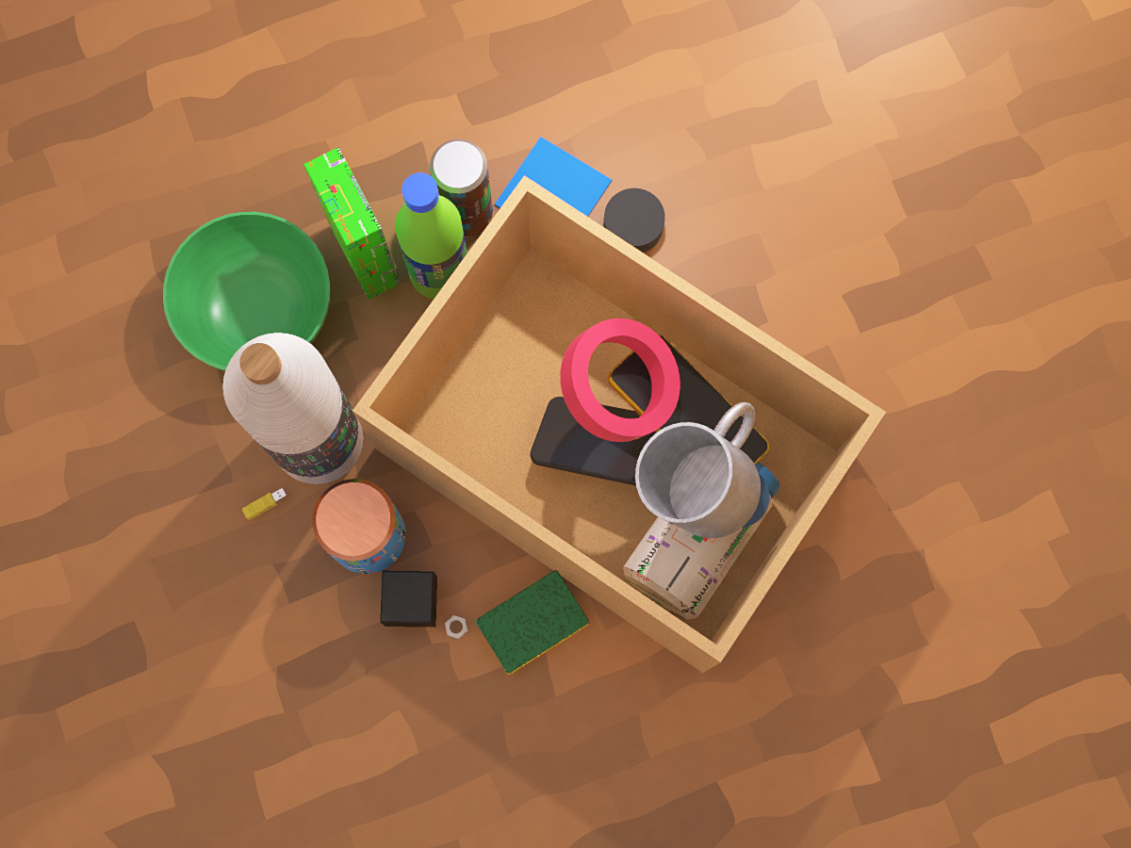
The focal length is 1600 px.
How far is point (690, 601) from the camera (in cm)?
144.4
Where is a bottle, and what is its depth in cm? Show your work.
Pixel: (429, 235)
Opposite edges: (400, 243), (461, 225)
Size in pixels = sqrt((461 - 400)**2 + (243 - 225)**2) = 64 px
Real size ~ 5.7 cm
Distance from the camera = focal length * real size / size in pixels = 1600 * 5.7 / 64 = 142.5 cm
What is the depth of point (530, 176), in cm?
160.1
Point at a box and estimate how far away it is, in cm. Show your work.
Pixel: (352, 222)
Opposite edges: (333, 233), (373, 213)
Size in pixels = sqrt((373 - 333)**2 + (233 - 213)**2) = 45 px
Real size ~ 3.9 cm
Distance from the camera = focal length * real size / size in pixels = 1600 * 3.9 / 45 = 138.7 cm
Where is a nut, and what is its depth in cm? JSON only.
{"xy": [452, 620], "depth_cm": 150.4}
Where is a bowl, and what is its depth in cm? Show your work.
Pixel: (244, 285)
Opposite edges: (165, 311), (323, 261)
Size in pixels = sqrt((323 - 165)**2 + (311 - 261)**2) = 166 px
Real size ~ 15.7 cm
Distance from the camera = focal length * real size / size in pixels = 1600 * 15.7 / 166 = 151.3 cm
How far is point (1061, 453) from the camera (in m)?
1.55
